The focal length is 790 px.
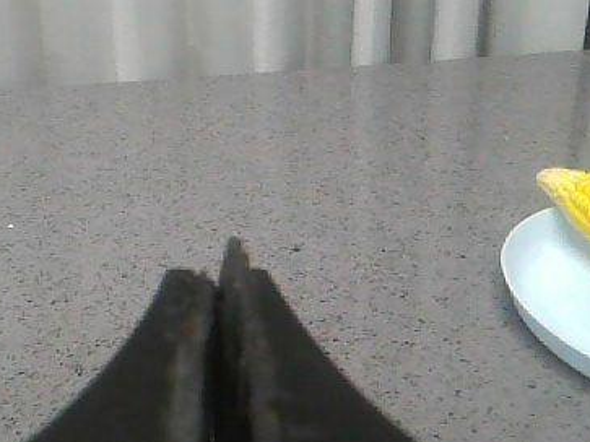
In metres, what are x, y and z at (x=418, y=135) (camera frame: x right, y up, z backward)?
(0.099, 0.069, -0.648)

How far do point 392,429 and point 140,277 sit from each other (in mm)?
398

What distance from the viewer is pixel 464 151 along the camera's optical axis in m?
0.620

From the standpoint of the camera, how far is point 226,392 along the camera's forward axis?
4.07 inches

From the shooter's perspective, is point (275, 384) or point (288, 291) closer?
point (275, 384)

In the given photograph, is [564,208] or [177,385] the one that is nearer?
[177,385]

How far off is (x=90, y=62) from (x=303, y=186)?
0.324 metres

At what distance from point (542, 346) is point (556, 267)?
2.83 inches

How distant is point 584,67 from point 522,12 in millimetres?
93

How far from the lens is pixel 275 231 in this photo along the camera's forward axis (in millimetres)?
511

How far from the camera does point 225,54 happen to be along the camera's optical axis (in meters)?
0.804

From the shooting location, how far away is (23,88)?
2.527ft

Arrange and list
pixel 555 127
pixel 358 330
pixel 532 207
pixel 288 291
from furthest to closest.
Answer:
pixel 555 127 → pixel 532 207 → pixel 288 291 → pixel 358 330

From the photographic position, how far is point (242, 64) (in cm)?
80.4

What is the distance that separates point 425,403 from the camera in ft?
1.242

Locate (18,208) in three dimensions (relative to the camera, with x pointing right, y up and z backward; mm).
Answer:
(-191, 8, -538)

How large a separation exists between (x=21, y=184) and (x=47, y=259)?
115mm

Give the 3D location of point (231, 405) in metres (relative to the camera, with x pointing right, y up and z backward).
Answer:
(-0.008, -0.022, -0.100)

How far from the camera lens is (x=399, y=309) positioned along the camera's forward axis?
0.440m

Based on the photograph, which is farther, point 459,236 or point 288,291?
point 459,236

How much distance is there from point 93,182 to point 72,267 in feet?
0.380

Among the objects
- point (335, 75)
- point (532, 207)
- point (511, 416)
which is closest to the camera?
point (511, 416)

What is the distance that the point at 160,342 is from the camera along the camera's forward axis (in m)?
0.095
